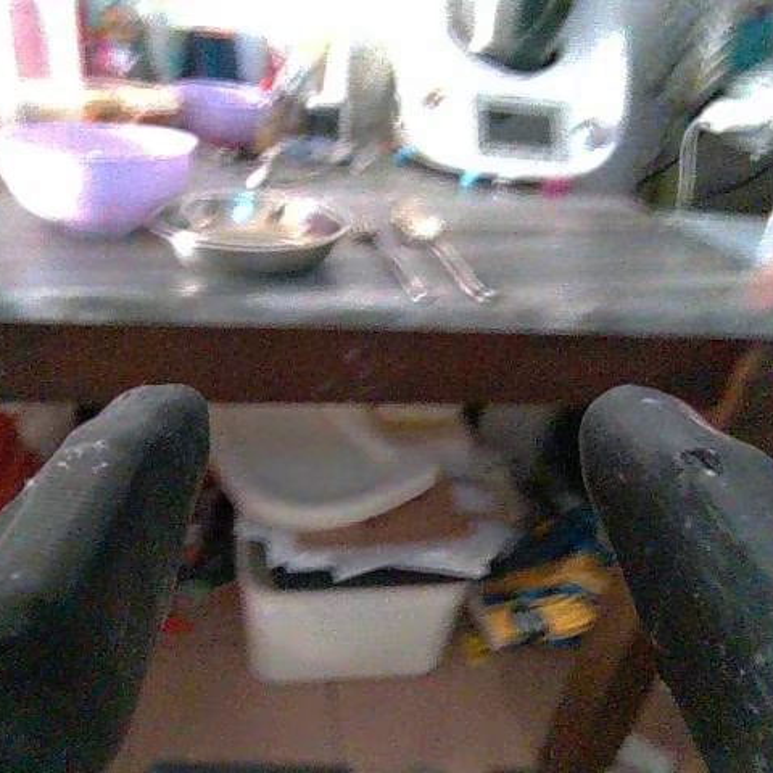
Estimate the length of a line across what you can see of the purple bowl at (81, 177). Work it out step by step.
True size ~ 12.2 cm
Opposite edges: (0, 174), (184, 183)
Size in pixels = sqrt((184 - 0)**2 + (183 - 174)**2) = 184 px
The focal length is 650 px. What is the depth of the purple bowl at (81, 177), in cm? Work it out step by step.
Distance = focal length * true size / size in pixels = 650 * 12.2 / 184 = 43.1 cm
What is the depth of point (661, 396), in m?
0.092
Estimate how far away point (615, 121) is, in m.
0.791
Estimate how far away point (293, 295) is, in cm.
41.5
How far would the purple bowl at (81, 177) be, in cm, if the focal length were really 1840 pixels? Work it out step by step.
Distance = focal length * true size / size in pixels = 1840 * 12.2 / 184 = 122.0 cm
